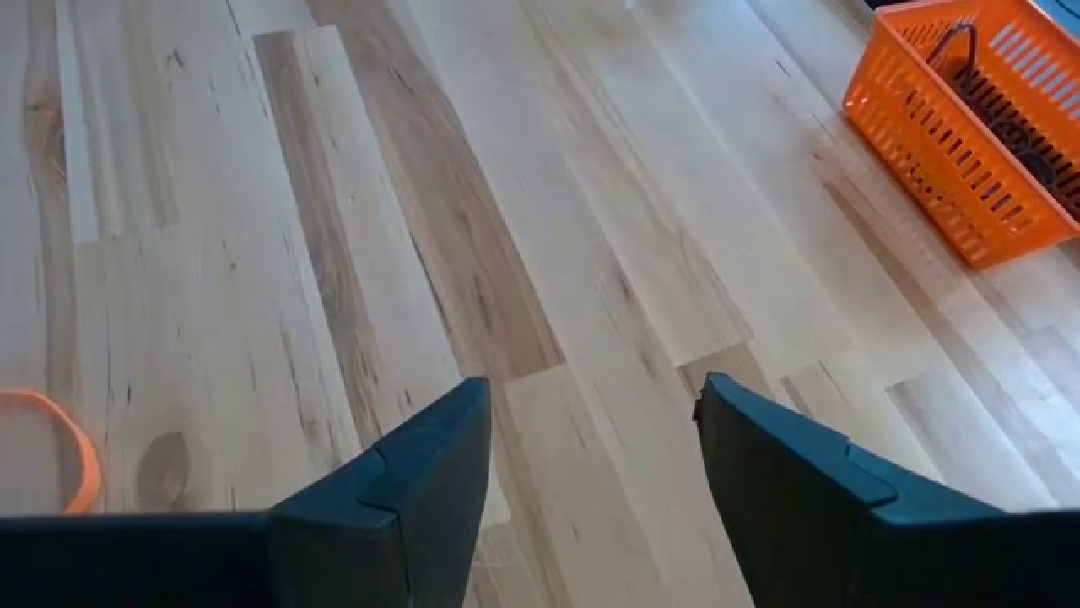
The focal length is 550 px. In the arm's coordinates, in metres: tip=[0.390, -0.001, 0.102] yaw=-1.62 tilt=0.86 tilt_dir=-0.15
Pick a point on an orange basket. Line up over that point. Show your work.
Orange basket: pixel (1003, 208)
Going straight down, the gripper lands at: (544, 493)
Gap right in the image ≈ 0.216 m
Gap up in the image ≈ 0.127 m
Image right, in the arm's axes = (cos(yaw), sin(yaw)) = (cos(-1.62), sin(-1.62)) = (-0.049, -0.999)
Image up, in the arm's axes = (-sin(yaw), cos(yaw)) = (0.999, -0.049)
Move = gap right × image right + gap up × image up = 0.216 × (-0.049, -0.999) + 0.127 × (0.999, -0.049) = (0.116, -0.222) m
New position = tip + move = (0.390, -0.001) + (0.116, -0.222) = (0.506, -0.223) m
Distance to move = √(0.116² + (-0.222)²) = 0.250 m
Already lined up (within 0.02 m)? 0.250 ≥ 0.02, so no
